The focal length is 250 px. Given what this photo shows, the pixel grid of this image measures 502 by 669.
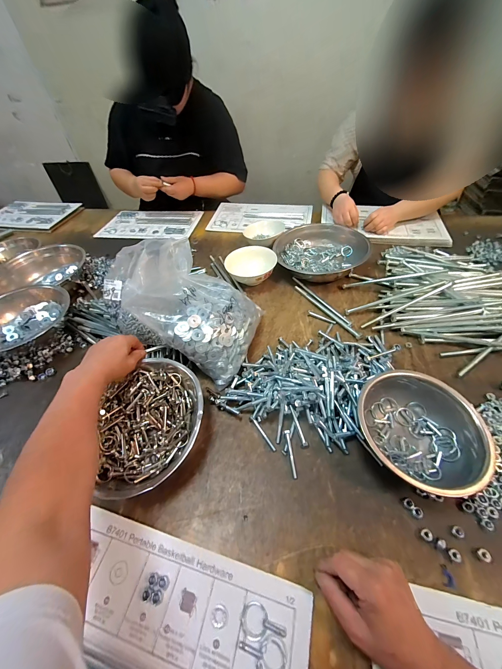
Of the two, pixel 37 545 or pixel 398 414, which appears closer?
pixel 37 545

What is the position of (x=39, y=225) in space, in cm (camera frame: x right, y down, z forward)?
(-90.8, -46.7, 108.5)

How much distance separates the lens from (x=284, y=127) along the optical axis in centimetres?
155.5

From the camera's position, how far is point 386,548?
0.33 meters

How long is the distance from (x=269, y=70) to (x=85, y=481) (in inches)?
78.42

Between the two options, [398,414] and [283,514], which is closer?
[283,514]

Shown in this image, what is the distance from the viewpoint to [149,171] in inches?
41.66

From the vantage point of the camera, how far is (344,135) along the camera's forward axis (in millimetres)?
900

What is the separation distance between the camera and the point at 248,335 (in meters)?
0.51

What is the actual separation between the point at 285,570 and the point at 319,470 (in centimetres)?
13.3

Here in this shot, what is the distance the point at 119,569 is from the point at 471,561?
0.45m

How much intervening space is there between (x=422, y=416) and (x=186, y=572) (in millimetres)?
424

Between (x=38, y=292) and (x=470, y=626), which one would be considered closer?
(x=470, y=626)

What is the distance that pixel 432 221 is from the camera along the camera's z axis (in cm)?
85.2

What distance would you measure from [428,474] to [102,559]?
1.535 feet

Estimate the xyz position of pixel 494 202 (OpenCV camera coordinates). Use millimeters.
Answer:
(1217, -660, 1263)

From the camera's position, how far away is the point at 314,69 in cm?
131.1

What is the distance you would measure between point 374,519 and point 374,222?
2.611ft

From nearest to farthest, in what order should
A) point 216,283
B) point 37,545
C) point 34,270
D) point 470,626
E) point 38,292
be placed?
point 37,545 → point 470,626 → point 216,283 → point 38,292 → point 34,270

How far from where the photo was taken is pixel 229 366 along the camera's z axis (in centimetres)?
48.6

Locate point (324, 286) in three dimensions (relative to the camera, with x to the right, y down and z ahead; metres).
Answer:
(0.203, -0.132, 0.697)

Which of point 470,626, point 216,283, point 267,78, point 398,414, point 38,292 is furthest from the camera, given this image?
point 267,78

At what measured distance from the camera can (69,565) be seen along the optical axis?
200 millimetres
